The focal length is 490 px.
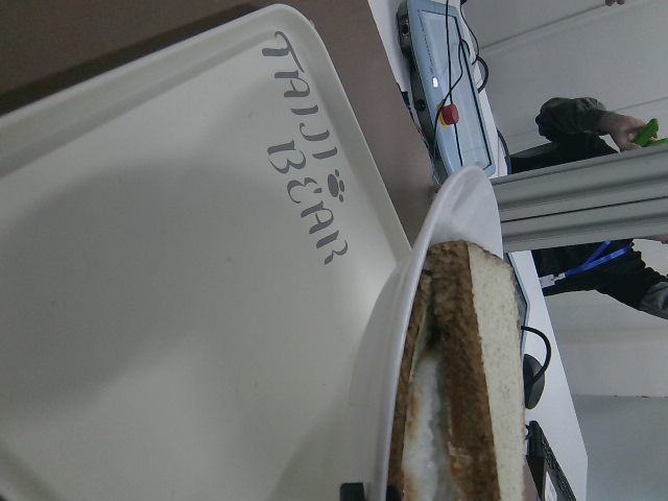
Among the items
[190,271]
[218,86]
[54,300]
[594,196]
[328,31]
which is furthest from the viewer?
[594,196]

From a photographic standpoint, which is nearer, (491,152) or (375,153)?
(375,153)

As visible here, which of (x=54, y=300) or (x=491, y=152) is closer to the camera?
(x=54, y=300)

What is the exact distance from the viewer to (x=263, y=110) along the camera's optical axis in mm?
260

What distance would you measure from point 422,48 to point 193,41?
580 mm

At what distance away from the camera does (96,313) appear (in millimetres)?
172

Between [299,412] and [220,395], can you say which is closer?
[220,395]

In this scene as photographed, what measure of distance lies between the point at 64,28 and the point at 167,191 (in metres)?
0.07

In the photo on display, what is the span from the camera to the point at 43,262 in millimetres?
160

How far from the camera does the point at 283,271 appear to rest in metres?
0.26

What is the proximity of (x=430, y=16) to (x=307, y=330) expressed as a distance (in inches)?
26.22

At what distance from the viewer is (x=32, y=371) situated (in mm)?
153

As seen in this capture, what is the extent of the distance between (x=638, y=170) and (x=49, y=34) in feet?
1.16

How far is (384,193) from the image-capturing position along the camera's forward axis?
0.34m

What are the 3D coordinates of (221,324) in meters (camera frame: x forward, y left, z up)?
(0.218, 0.051, -0.032)

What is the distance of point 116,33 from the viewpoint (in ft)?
0.64

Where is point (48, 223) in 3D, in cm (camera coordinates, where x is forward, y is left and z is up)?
(16.3, 9.6, 1.0)

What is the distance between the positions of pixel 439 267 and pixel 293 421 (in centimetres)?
11.7

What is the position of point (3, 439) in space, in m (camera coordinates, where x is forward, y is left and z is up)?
(0.143, 0.098, -0.055)

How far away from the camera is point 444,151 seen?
728 millimetres

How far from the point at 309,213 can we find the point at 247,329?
0.273 feet

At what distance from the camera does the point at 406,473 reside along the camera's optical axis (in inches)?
6.59

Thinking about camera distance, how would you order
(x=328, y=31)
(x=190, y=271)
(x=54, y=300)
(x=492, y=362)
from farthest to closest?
(x=328, y=31), (x=190, y=271), (x=492, y=362), (x=54, y=300)
